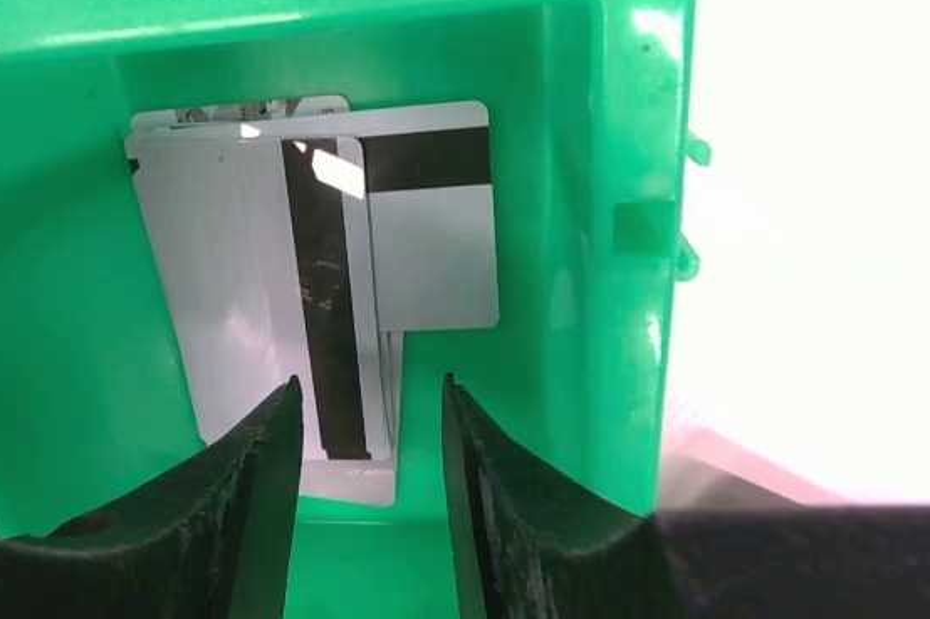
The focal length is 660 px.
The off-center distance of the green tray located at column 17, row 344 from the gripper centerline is 6.6 centimetres to the left.
